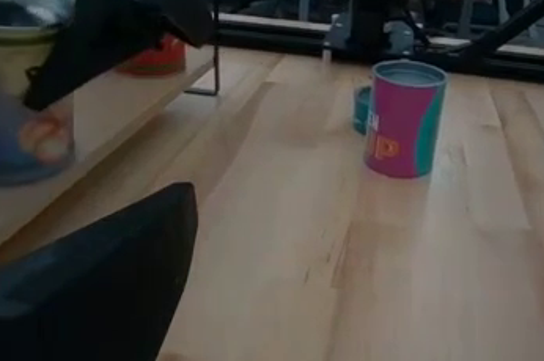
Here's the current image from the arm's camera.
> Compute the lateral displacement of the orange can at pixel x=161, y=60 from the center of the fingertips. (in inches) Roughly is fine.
Left 7 in.
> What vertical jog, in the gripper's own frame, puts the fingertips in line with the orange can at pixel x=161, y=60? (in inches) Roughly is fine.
Down 2 in.
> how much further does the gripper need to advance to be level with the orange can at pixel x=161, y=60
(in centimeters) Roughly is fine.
Approximately 37 cm.
